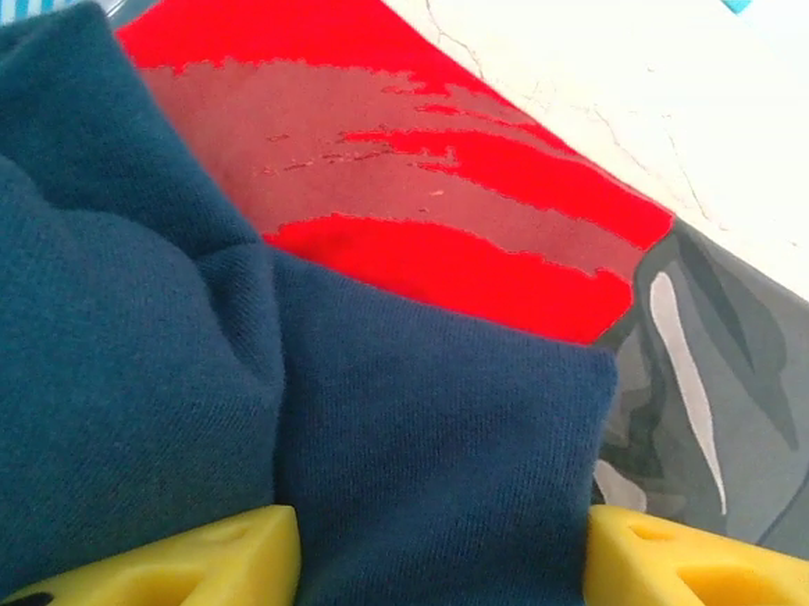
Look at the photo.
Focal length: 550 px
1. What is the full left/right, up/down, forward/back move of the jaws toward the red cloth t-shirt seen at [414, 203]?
Head 4 millimeters to the left, 47 millimeters up and 40 millimeters forward.
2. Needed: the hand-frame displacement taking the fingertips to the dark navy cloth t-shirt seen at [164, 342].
That's 37 millimeters to the left, 39 millimeters up and 3 millimeters back.
